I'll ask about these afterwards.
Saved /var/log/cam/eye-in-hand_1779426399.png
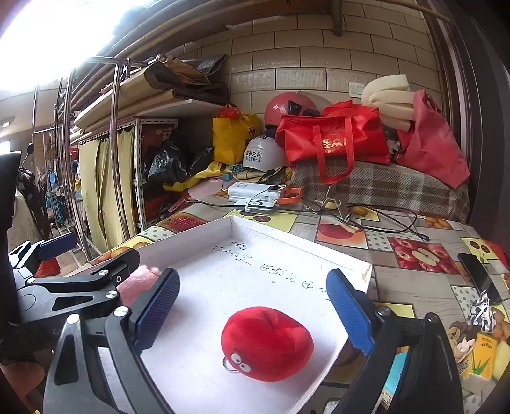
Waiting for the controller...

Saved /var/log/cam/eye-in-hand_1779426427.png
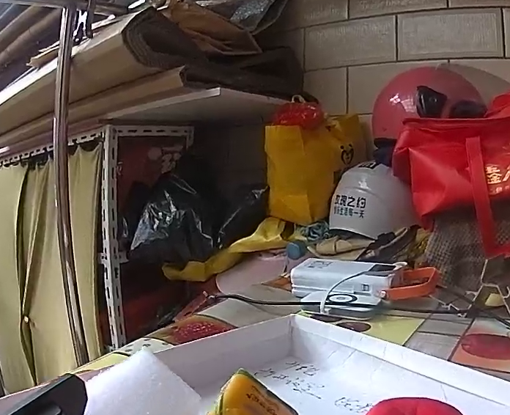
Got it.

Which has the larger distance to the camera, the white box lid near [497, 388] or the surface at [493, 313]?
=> The surface at [493, 313] is more distant.
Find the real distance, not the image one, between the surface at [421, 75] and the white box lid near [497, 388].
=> Close to 75 centimetres.
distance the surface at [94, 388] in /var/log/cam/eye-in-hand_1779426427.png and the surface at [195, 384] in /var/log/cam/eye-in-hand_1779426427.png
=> That's roughly 14 centimetres.
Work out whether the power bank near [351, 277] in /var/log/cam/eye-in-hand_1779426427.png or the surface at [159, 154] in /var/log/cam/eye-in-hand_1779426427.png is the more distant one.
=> I think the surface at [159, 154] in /var/log/cam/eye-in-hand_1779426427.png.
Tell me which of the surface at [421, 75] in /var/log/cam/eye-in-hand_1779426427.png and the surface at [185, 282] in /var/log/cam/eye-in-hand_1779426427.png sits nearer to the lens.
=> The surface at [421, 75] in /var/log/cam/eye-in-hand_1779426427.png.
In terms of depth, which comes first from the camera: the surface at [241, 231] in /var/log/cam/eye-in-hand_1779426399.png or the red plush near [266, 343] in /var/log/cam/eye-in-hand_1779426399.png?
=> The red plush near [266, 343] in /var/log/cam/eye-in-hand_1779426399.png, by the look of it.
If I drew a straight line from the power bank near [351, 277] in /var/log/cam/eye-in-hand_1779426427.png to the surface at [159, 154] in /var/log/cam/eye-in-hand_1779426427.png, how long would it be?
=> About 81 centimetres apart.
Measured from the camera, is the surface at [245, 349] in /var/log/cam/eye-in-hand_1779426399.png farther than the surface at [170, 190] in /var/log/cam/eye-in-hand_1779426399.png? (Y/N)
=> N
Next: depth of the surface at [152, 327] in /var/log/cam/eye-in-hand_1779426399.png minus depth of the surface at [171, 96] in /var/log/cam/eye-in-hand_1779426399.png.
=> Roughly -51 centimetres.
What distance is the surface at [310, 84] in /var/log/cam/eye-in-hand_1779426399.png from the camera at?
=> The camera is 81 centimetres from the surface at [310, 84] in /var/log/cam/eye-in-hand_1779426399.png.
